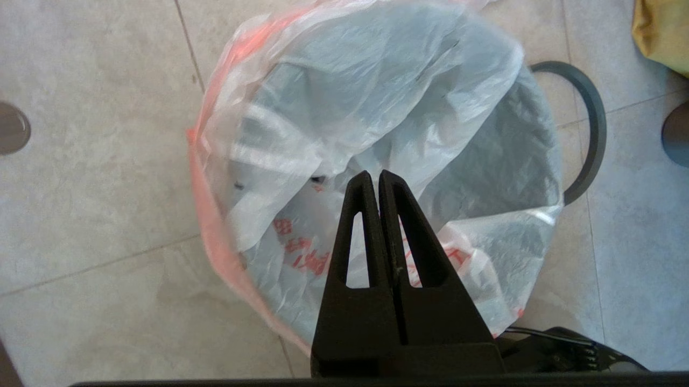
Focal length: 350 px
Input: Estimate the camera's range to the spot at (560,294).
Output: Its depth is about 67.5 centimetres.
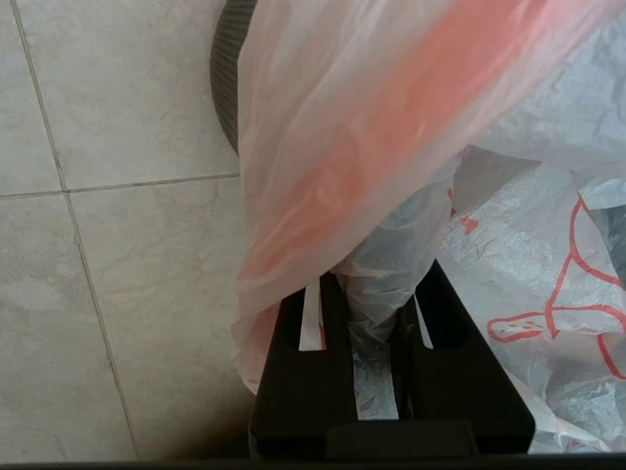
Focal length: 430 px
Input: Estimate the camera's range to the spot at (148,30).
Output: Its depth is about 31.1 centimetres.
